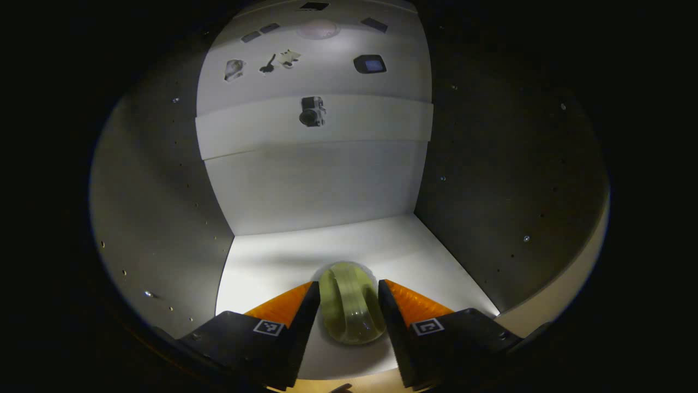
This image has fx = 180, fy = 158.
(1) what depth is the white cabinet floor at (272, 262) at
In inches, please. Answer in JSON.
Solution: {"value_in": 10}
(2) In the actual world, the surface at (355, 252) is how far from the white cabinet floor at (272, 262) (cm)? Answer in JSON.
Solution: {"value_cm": 14}
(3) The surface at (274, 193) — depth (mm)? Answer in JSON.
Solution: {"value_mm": 272}
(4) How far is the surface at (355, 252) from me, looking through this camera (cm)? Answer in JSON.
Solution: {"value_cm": 28}
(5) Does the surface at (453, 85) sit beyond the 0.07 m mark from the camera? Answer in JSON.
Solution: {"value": true}
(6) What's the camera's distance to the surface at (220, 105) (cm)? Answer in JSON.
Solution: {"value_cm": 17}
